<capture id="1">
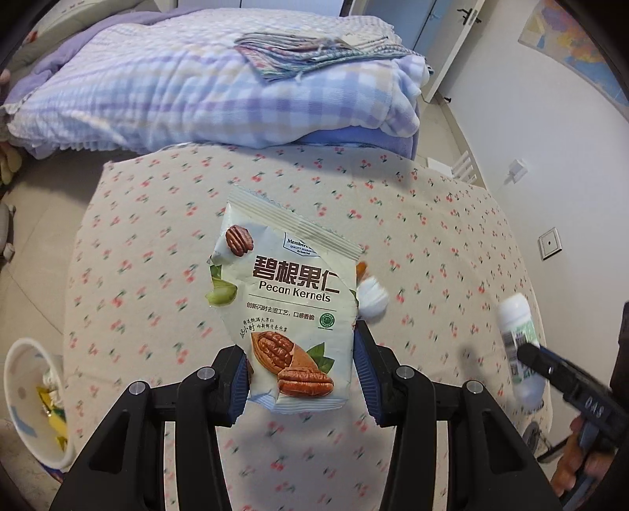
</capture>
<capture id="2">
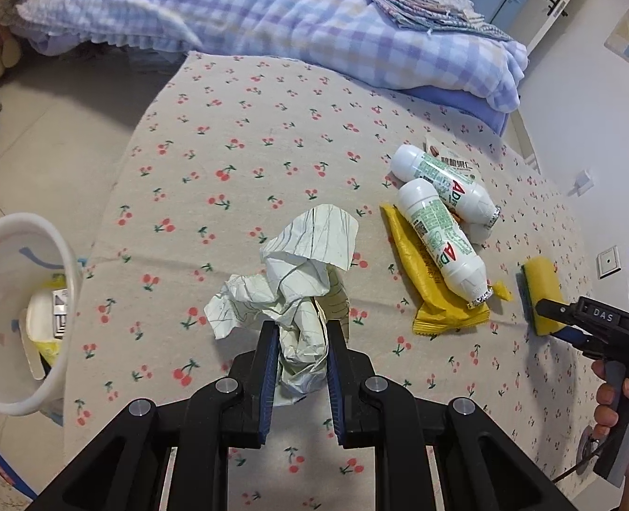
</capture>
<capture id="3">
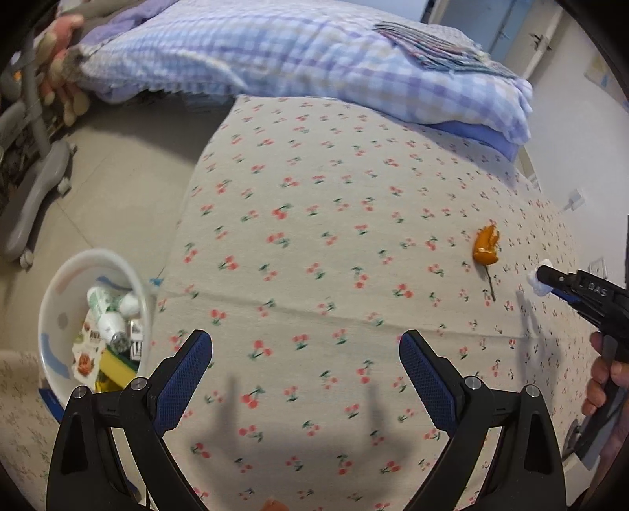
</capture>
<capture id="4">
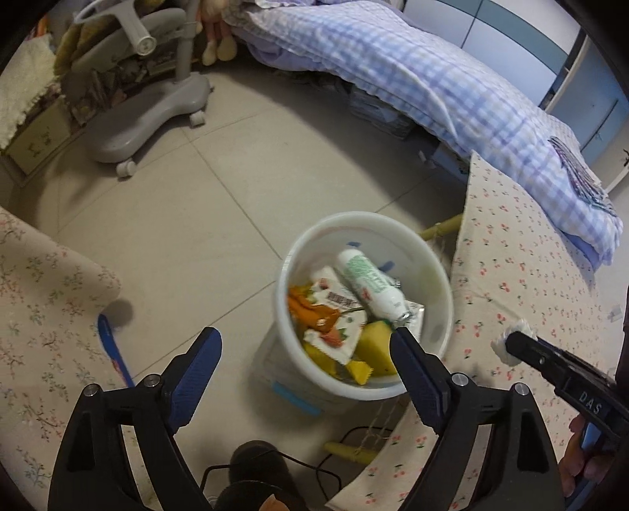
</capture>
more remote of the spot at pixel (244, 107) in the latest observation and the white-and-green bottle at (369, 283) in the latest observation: The spot at pixel (244, 107) in the latest observation.
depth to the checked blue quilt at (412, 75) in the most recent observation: 41.3 centimeters.
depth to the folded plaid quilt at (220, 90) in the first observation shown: 25.5 centimeters.
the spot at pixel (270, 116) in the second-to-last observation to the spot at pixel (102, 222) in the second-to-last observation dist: 61.0 centimeters.
